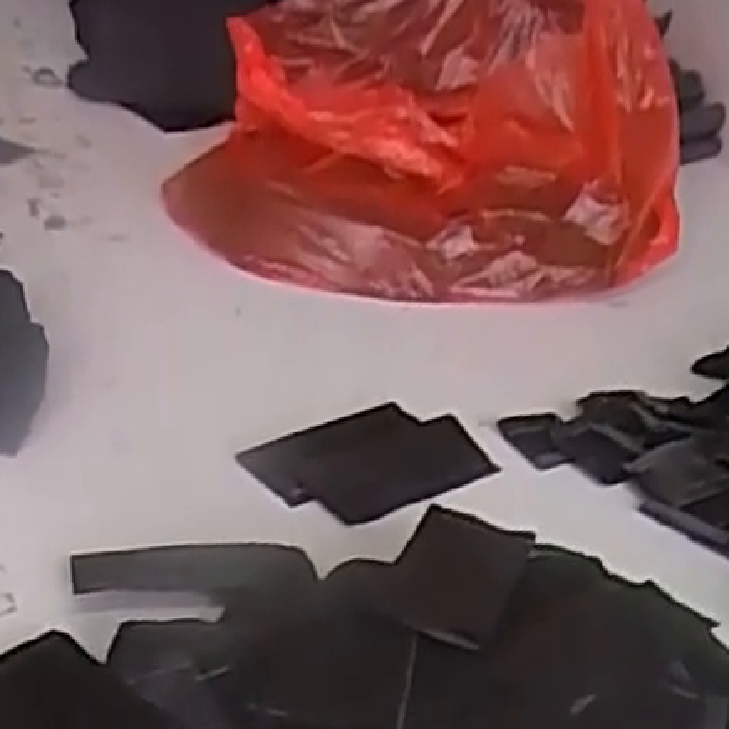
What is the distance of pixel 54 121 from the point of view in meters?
1.149

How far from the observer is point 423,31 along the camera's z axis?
1.139m

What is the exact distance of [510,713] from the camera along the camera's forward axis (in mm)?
449

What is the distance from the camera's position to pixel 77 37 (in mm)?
1305

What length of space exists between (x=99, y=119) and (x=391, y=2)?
0.287 meters

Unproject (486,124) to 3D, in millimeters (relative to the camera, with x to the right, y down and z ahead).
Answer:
(95, -183, 979)

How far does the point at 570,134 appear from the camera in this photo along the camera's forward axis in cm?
96.2

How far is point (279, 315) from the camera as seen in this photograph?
87.2cm

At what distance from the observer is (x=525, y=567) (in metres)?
0.568

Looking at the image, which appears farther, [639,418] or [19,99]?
[19,99]

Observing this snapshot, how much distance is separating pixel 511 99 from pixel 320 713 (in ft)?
2.079

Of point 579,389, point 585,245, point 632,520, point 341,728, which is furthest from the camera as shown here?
point 585,245

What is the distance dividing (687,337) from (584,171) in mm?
145

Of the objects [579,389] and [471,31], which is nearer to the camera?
[579,389]

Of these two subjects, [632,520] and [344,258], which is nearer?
[632,520]

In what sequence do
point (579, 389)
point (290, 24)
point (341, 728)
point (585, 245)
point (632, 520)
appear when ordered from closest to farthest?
1. point (341, 728)
2. point (632, 520)
3. point (579, 389)
4. point (585, 245)
5. point (290, 24)

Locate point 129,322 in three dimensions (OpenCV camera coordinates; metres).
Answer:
(-0.157, -0.027, 0.838)

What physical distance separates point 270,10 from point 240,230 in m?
0.240

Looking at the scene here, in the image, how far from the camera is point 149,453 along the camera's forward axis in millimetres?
709

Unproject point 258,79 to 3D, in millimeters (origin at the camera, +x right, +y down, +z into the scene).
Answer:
(-86, -230, 1045)

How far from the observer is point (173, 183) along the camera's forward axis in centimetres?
102.9

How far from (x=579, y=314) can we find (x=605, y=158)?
11.2 centimetres

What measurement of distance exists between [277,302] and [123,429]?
0.644 ft
